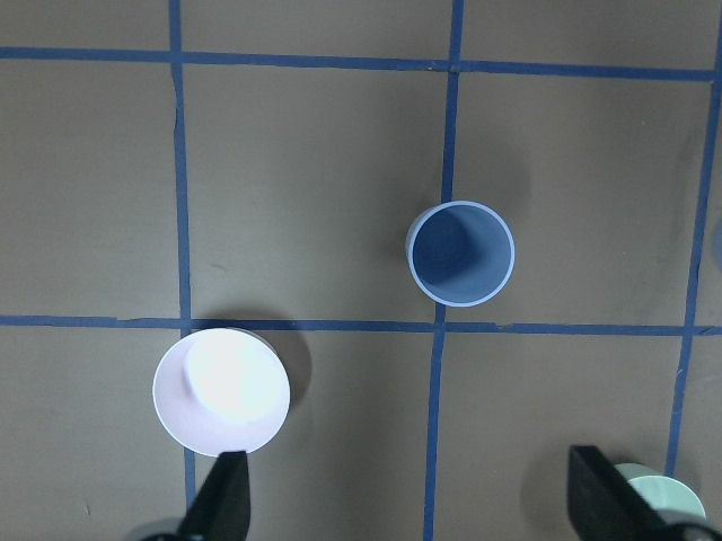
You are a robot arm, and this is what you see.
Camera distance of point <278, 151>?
18.6 inches
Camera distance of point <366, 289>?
19.5 inches
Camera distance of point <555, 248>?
19.4 inches
